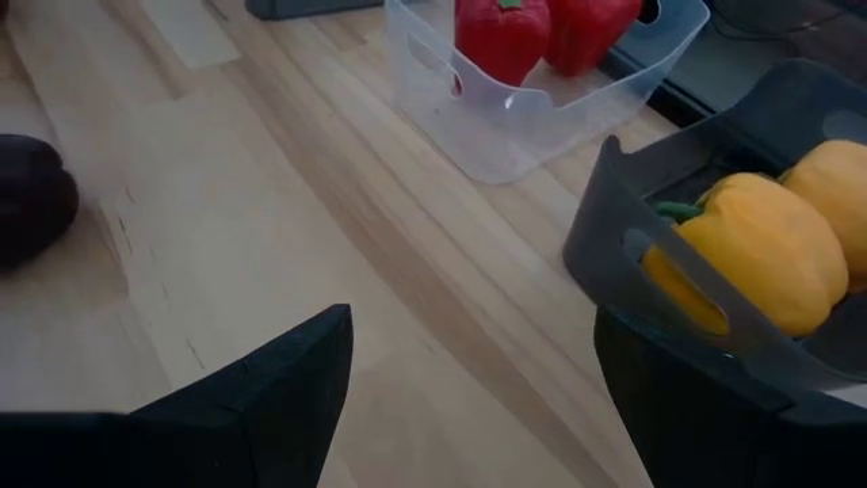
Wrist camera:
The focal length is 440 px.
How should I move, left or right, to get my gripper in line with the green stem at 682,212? Right
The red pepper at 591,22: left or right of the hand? Right
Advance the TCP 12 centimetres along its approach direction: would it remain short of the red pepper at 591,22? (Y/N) Y
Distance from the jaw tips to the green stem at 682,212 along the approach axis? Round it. 13 centimetres
